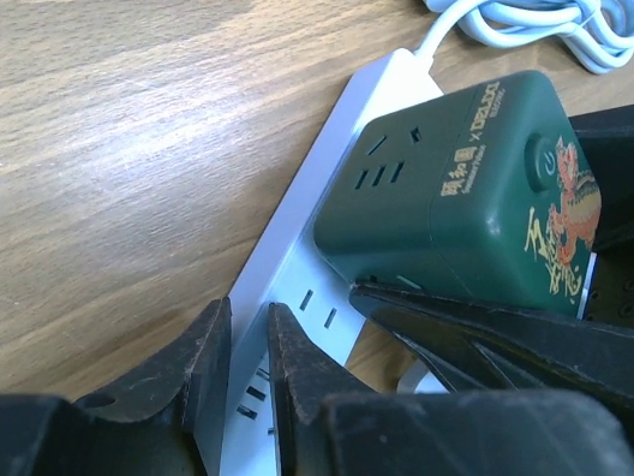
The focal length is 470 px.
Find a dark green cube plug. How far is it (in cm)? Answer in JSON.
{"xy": [465, 195], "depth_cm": 10.5}
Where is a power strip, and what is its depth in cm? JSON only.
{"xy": [283, 271], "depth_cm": 15.4}
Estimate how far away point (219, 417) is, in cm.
11.4
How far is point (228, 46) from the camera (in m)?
0.174
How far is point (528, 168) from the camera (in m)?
0.108
